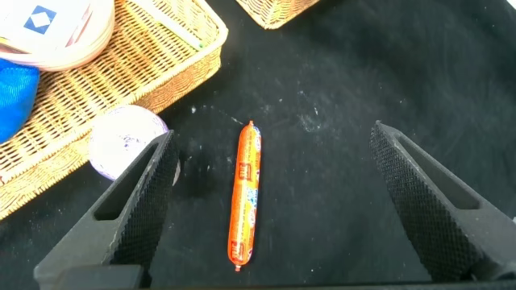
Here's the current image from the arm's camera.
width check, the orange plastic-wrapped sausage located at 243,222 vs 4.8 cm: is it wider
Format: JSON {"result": false}
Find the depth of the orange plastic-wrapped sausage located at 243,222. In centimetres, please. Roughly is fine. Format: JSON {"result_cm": 29}
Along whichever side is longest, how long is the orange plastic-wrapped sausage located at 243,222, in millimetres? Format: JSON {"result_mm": 175}
